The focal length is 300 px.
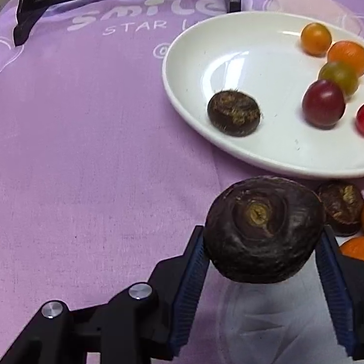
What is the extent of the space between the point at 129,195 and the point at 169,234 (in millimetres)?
44

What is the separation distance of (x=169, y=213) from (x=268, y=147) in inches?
3.65

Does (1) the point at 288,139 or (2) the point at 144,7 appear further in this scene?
(2) the point at 144,7

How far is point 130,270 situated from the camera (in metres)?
0.19

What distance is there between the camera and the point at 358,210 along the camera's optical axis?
0.18 metres

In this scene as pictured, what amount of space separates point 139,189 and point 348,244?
150mm

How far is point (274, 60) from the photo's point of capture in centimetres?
30.4

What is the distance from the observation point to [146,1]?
1.368 feet

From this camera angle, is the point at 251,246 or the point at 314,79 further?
the point at 314,79

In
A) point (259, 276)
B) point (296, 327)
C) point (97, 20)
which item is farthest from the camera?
point (97, 20)

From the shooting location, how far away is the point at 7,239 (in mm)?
209

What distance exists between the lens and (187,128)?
25.8cm

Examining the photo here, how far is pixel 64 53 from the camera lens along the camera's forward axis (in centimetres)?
34.5

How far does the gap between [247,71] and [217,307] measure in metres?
0.23

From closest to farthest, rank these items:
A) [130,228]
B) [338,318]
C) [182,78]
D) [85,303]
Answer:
1. [338,318]
2. [85,303]
3. [130,228]
4. [182,78]

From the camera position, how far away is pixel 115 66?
0.32 m

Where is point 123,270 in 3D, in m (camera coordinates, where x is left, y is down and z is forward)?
(0.041, 0.057, 0.193)

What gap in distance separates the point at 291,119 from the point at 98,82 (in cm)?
20.2

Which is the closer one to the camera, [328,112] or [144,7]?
[328,112]

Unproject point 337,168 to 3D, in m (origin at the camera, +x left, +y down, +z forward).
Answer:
(-0.120, -0.010, 0.214)

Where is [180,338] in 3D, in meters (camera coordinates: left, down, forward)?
(0.003, 0.041, 0.073)

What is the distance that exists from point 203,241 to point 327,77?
21.7cm

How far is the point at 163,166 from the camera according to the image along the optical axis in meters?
0.24
